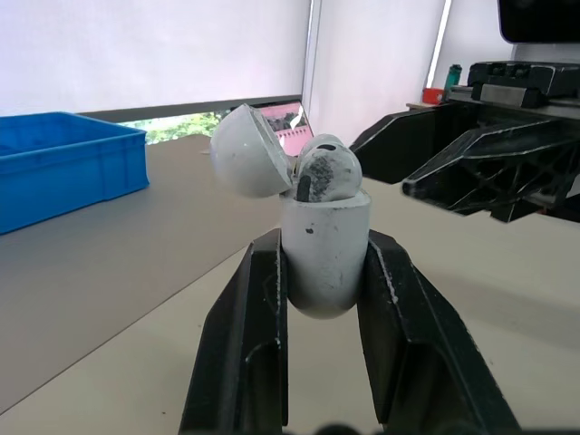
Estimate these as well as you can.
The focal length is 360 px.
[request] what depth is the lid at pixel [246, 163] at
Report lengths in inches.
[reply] That's 2.8 inches.
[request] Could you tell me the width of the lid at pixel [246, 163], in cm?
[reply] I'd put it at 1.5 centimeters.
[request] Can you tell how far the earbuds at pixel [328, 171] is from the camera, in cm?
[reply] Approximately 7.5 centimeters.
